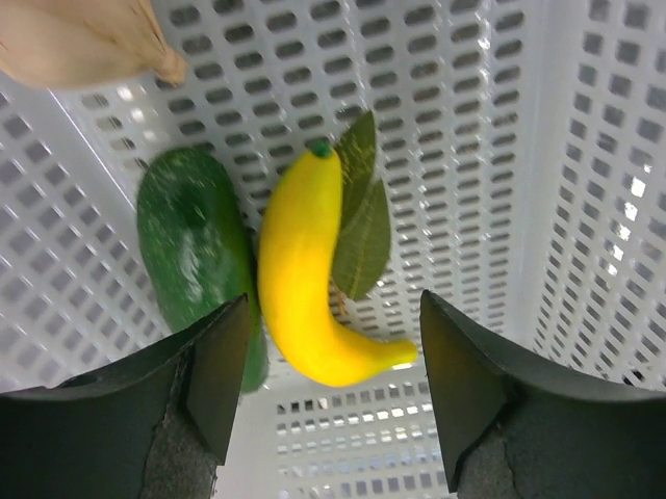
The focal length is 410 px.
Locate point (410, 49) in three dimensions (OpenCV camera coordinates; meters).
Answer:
(0.026, -0.074, 0.149)

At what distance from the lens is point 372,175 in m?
0.174

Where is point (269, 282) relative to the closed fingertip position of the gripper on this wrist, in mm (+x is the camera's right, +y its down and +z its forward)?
(-29, -5, 30)

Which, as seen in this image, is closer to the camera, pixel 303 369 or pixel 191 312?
pixel 191 312

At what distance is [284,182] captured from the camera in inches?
6.38

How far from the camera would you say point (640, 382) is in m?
0.172

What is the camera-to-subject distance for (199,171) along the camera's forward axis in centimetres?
15.3

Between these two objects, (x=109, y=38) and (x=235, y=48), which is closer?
(x=109, y=38)

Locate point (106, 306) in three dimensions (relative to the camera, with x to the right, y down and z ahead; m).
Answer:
(-0.102, 0.024, 0.178)

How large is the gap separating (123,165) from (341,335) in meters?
0.135

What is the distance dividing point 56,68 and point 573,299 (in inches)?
8.89

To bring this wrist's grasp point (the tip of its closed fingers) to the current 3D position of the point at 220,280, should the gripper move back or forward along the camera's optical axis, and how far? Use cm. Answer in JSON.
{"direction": "forward", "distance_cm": 2.4}

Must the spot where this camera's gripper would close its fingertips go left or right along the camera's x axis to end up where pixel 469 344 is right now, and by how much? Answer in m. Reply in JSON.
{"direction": "right", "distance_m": 0.032}

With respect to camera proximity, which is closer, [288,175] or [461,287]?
[288,175]

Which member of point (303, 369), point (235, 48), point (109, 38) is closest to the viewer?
point (109, 38)

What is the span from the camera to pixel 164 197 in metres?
0.147

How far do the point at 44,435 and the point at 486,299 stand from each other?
0.772 ft

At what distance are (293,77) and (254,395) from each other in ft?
0.751

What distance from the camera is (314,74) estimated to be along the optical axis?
0.153 meters

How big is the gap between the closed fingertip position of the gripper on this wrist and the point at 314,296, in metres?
0.042

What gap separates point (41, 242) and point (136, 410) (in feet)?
0.386

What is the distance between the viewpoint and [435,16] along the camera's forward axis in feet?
0.466

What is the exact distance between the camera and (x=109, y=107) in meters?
0.155

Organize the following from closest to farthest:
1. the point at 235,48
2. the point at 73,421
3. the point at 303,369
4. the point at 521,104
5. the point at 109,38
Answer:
the point at 73,421 < the point at 109,38 < the point at 235,48 < the point at 521,104 < the point at 303,369

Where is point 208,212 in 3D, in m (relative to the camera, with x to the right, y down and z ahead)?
(-0.051, -0.015, 0.158)

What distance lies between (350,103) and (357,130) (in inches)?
0.43

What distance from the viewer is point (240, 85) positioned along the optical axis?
0.503 feet
